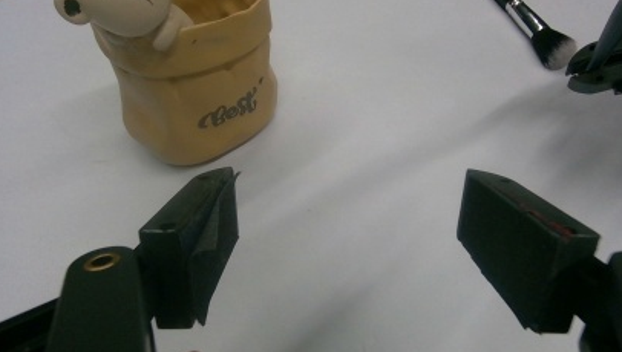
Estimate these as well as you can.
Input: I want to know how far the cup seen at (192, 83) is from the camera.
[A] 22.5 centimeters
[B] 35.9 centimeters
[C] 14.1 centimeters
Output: [C] 14.1 centimeters
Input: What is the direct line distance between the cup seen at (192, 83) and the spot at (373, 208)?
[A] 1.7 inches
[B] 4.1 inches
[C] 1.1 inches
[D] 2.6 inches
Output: [B] 4.1 inches
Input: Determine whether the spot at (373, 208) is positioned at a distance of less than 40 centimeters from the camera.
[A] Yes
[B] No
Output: [A] Yes
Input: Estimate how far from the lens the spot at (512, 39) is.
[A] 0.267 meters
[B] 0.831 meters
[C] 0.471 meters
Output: [A] 0.267 meters
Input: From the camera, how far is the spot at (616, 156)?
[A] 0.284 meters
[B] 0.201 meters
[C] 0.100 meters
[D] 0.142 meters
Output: [B] 0.201 meters
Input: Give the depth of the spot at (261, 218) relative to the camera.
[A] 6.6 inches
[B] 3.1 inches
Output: [A] 6.6 inches
